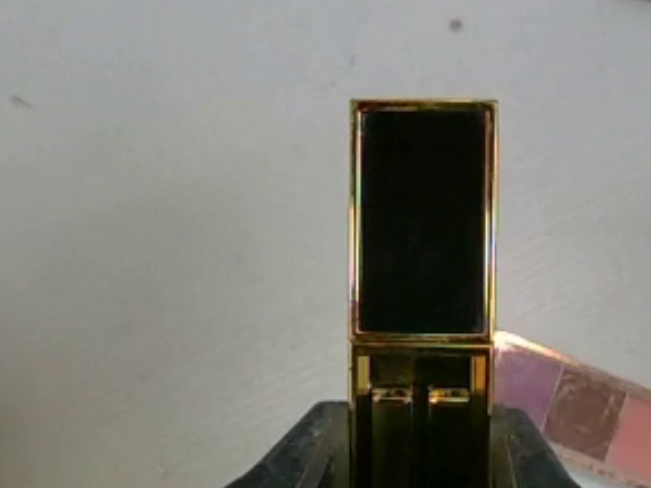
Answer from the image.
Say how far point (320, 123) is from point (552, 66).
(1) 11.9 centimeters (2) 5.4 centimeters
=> 1
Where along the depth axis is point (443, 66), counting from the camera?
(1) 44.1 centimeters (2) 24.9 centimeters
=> 1
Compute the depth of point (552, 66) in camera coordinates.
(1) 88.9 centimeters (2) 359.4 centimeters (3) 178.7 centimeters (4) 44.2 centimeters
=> 4
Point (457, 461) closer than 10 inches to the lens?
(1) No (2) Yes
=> 2
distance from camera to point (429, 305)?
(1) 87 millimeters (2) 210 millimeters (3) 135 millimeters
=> 3
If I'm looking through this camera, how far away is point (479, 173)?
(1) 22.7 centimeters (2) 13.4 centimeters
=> 2
